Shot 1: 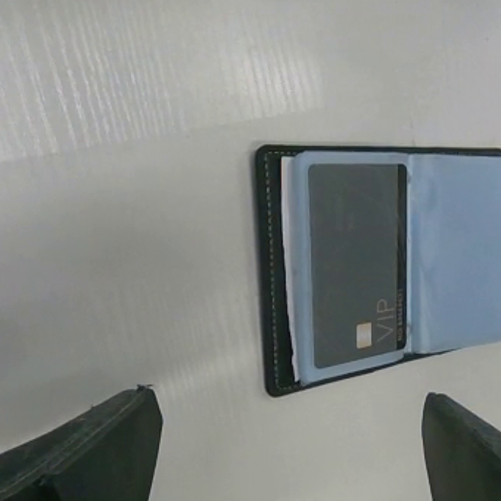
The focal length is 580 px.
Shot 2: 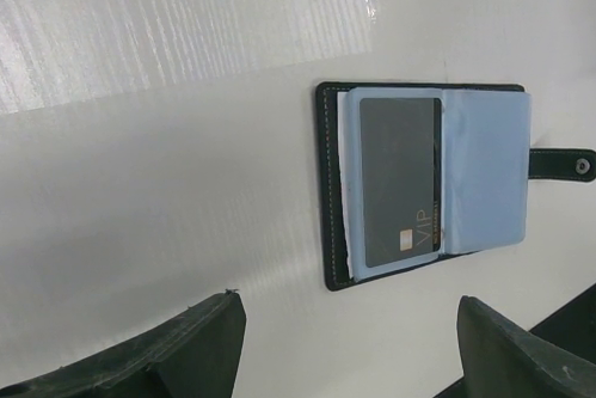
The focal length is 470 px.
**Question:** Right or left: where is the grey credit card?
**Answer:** right

